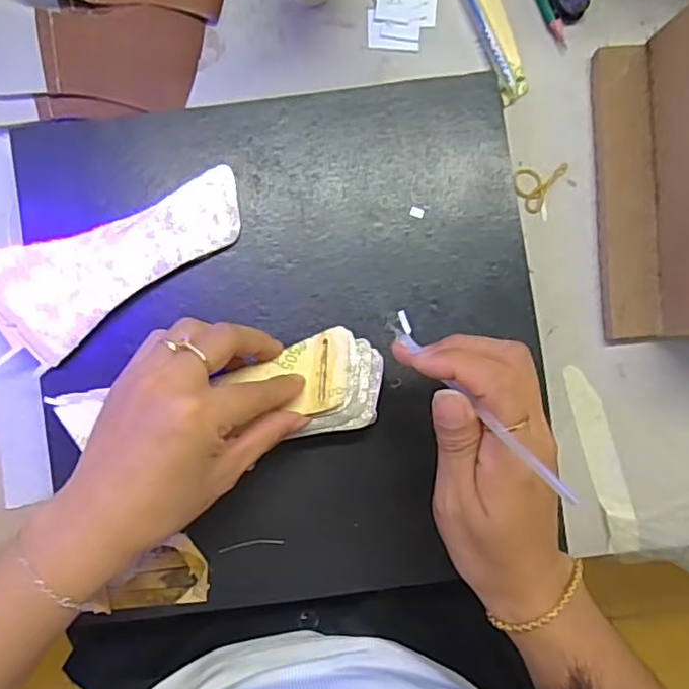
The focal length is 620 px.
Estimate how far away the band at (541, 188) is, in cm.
39.2
